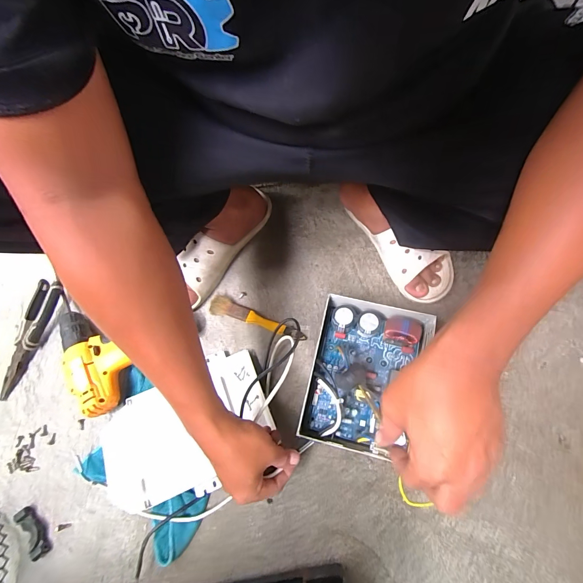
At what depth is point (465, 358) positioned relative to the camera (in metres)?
0.232

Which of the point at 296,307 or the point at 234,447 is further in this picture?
the point at 296,307

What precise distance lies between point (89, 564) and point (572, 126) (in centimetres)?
73.2

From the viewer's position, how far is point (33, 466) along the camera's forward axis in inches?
18.99

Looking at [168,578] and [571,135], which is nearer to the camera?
[571,135]

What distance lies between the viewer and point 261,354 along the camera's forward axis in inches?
20.66

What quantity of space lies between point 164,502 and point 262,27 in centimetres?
53.9

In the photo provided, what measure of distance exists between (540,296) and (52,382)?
2.223 ft

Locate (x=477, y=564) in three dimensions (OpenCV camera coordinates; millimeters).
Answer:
(251, 366, 406)

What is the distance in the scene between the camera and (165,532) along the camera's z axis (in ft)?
1.421

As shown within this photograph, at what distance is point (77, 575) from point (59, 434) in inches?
7.63

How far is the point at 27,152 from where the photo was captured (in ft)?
0.678

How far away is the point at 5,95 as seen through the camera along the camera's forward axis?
0.177m

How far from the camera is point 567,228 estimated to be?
215 millimetres

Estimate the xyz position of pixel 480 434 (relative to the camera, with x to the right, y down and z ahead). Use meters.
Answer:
(0.145, 0.109, 0.233)

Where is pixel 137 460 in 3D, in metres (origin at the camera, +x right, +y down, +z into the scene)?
(-0.223, 0.246, 0.455)

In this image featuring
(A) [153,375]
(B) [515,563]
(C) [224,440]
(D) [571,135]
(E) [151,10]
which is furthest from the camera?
(B) [515,563]

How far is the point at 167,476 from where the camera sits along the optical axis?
445 millimetres

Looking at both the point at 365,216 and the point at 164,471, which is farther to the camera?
the point at 365,216

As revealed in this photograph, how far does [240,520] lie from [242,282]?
367 mm

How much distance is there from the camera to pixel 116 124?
239 mm

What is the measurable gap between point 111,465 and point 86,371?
0.465ft

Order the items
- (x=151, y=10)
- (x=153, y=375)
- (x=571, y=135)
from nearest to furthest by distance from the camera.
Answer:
(x=151, y=10), (x=571, y=135), (x=153, y=375)
